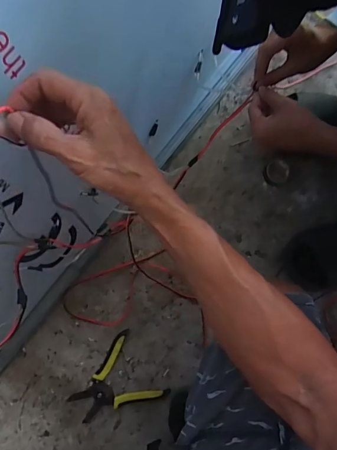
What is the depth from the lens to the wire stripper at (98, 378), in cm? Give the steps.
Opposite edges: (127, 330), (82, 423)
Actual size across the line of sight ~ 18.6 cm
Size in pixels = sqrt((127 - 82)**2 + (423 - 330)**2) = 103 px
Focal length ~ 370 px
Distance from the camera = focal length * actual size / size in pixels = 370 * 18.6 / 103 = 66.8 cm
